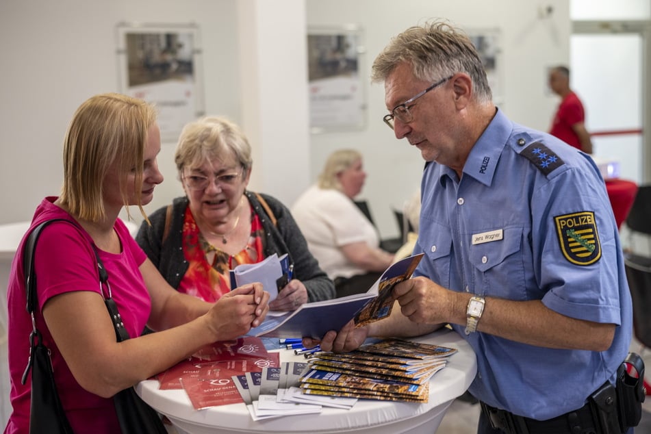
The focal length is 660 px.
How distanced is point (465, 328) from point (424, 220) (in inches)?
13.6

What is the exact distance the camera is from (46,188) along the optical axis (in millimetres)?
5336

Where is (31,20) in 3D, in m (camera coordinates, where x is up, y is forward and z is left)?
(1.54, 5.15, 2.31)

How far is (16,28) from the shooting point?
5.12m

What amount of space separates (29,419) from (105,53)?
439 cm

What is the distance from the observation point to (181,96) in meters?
5.67

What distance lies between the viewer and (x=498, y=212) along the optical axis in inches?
65.7

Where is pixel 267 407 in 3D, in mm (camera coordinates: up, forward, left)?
(-391, 1346, 119)

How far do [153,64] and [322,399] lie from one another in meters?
4.70

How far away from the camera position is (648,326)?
3326mm

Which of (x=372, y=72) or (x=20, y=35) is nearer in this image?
(x=372, y=72)

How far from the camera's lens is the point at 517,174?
5.41ft

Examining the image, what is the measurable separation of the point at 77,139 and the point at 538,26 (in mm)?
6574

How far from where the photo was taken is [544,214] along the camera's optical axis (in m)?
1.56

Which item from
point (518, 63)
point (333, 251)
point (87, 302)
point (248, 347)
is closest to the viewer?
point (87, 302)

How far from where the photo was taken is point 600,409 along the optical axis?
165 cm

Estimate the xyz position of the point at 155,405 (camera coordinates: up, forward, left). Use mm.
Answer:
(-424, 1476, 383)

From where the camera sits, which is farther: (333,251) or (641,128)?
(641,128)

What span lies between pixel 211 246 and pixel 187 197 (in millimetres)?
228

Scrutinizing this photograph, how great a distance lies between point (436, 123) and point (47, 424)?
1.19 metres

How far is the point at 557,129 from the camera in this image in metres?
6.81

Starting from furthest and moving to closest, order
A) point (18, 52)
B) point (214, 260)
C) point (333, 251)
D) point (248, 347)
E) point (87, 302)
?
1. point (18, 52)
2. point (333, 251)
3. point (214, 260)
4. point (248, 347)
5. point (87, 302)

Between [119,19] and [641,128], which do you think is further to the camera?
[641,128]
